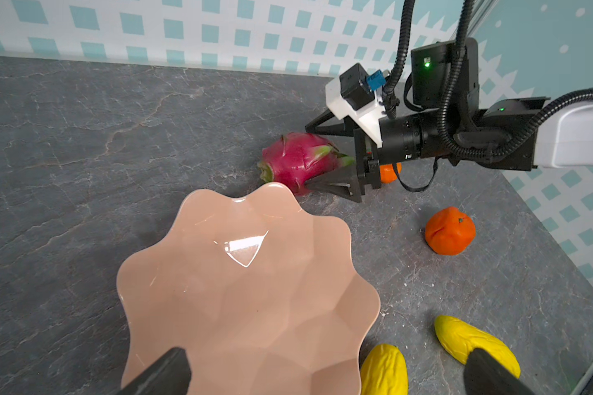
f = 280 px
**For the dragon fruit, what's the left/right correction for the gripper?**
That's 26 mm to the left.

**For alignment with the bowl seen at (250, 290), would you move the gripper left or right?**
Left, judging by the image.

**Suppose you drive the end effector forward by 600 mm. Would you still come up short of the dragon fruit? Yes or no?**
no

**How far away along the pointing direction is the bowl from the gripper fingertips?**
Around 194 mm forward.

